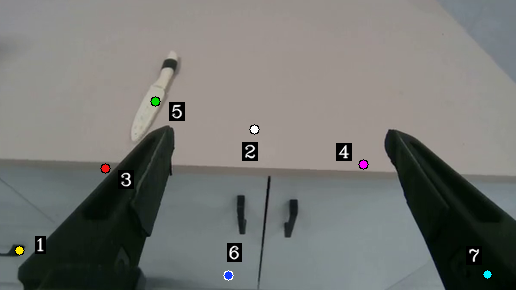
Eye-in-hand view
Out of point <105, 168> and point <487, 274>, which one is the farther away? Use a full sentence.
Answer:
As for point <105, 168> and point <487, 274>, the farther away is point <105, 168>.
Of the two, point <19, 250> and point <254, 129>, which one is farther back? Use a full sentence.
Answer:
Of point <19, 250> and point <254, 129>, the one farther from the camera is point <19, 250>.
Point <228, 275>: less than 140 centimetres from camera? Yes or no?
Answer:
Yes.
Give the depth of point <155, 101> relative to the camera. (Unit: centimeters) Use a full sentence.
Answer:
Measured from the camera, point <155, 101> is 42.2 centimetres away.
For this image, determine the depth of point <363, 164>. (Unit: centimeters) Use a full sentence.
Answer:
The camera sees point <363, 164> at a depth of 38.2 centimetres.
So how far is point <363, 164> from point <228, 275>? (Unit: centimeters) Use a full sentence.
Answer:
Point <363, 164> and point <228, 275> are 57.3 centimetres apart.
